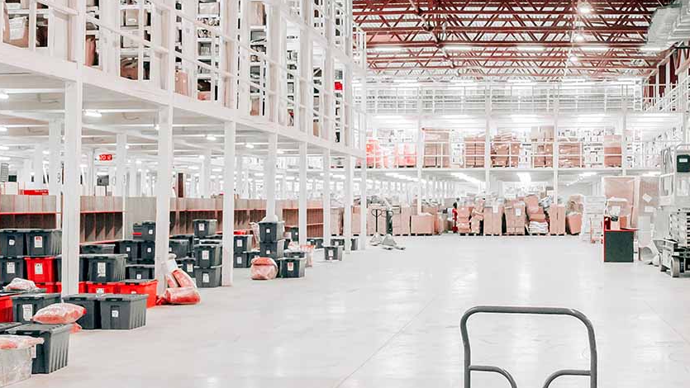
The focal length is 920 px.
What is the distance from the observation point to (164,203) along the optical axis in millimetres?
14156

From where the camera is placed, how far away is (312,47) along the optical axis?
951 inches

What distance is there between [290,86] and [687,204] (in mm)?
10098

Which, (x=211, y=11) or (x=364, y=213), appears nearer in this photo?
(x=211, y=11)

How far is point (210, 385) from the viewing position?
7.42 meters

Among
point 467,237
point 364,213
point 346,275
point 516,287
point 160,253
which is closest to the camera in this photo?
point 160,253

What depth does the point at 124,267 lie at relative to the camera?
13.4 meters

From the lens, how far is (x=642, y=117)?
4393cm

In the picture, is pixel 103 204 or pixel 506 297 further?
pixel 103 204

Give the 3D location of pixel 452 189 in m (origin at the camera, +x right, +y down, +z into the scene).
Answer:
(7.85, -0.32, 67.72)

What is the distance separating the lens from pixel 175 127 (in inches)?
750

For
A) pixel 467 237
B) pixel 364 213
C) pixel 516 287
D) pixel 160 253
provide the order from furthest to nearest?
pixel 467 237 → pixel 364 213 → pixel 516 287 → pixel 160 253

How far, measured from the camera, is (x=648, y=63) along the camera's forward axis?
47.8 meters

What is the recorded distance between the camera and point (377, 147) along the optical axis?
144ft

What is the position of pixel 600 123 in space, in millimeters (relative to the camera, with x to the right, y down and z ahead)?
(12568, -3466, 46023)

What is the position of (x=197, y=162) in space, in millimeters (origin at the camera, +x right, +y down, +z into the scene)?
(-6160, -1332, 38162)

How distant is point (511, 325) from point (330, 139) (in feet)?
45.9

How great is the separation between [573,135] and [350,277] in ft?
93.6

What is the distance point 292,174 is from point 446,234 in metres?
8.28

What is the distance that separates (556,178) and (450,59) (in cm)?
789

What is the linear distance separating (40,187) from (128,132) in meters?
3.32

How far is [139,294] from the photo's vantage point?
1146cm
